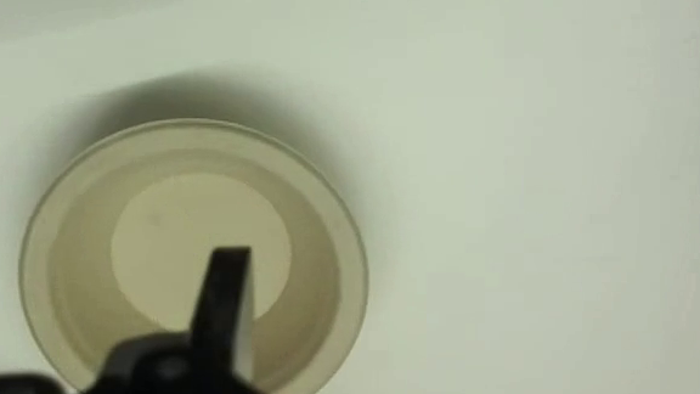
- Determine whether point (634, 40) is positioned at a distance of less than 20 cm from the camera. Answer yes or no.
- No
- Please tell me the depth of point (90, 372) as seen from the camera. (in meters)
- 0.420 m
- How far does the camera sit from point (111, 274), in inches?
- 17.2 in
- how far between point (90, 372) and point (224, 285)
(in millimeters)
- 306 mm
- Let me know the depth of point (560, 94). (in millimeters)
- 425 mm
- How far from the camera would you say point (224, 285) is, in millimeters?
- 140 mm
